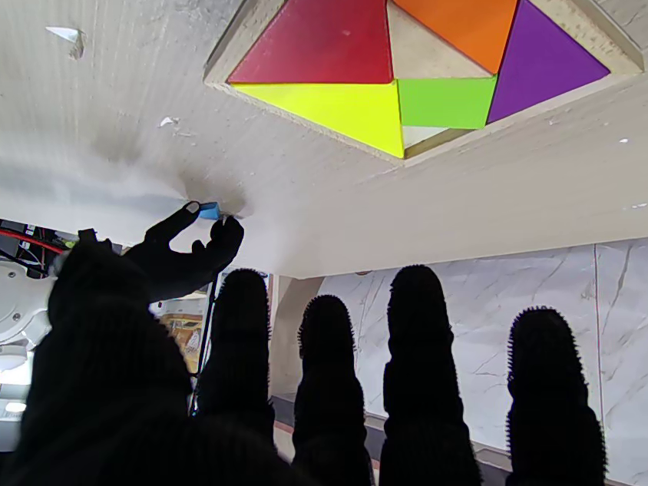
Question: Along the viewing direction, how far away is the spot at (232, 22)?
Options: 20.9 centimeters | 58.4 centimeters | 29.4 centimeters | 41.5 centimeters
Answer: 20.9 centimeters

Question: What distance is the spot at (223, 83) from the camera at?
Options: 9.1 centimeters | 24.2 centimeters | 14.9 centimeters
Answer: 24.2 centimeters

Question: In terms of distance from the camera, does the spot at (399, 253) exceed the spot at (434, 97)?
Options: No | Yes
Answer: Yes

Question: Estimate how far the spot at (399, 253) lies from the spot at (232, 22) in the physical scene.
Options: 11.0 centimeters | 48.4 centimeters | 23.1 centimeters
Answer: 48.4 centimeters

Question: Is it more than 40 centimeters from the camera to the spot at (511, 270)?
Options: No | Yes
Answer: Yes

